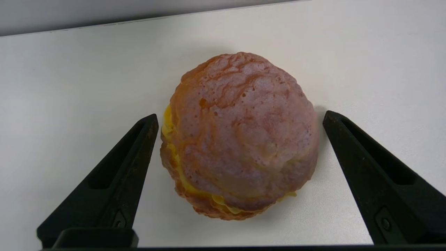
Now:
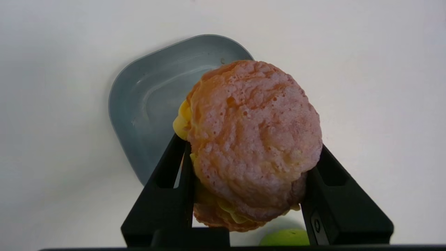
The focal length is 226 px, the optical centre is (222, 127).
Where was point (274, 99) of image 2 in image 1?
moved
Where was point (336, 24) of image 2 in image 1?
out of view
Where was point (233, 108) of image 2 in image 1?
moved
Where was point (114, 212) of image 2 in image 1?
out of view
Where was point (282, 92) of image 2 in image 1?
moved
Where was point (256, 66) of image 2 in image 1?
on the gripper
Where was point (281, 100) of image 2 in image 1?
moved
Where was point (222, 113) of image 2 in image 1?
moved
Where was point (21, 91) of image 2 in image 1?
out of view
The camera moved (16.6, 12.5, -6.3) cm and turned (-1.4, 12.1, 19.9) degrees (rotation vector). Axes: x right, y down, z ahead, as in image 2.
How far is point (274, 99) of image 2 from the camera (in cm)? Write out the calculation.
Same point in image 1: it moved, so can't triangulate
Depth by eye ≈ 9.3 cm
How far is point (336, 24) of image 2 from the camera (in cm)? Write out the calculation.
Same point in image 1: out of view, so can't triangulate
Depth by eye ≈ 23.4 cm
